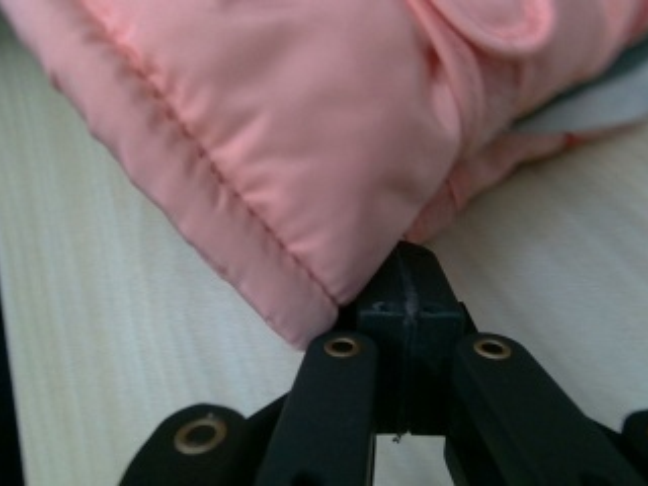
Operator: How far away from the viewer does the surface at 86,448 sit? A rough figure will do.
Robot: 0.15 metres
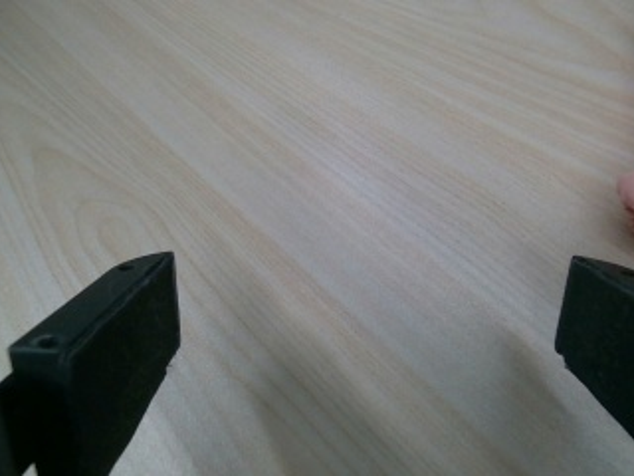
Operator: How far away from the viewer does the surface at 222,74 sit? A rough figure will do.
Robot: 0.18 metres
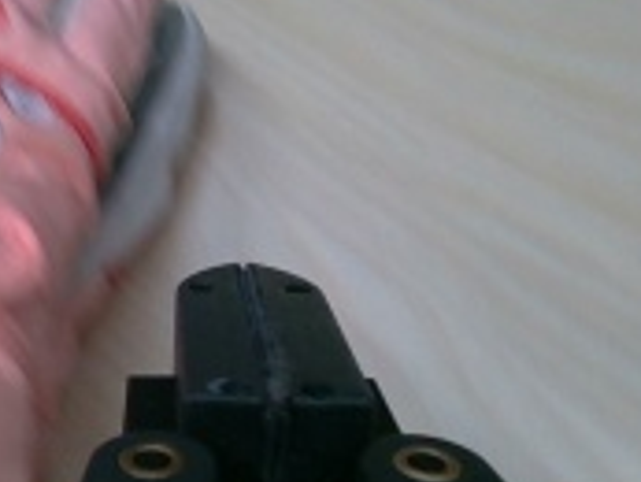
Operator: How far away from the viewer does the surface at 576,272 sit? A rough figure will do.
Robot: 0.22 metres
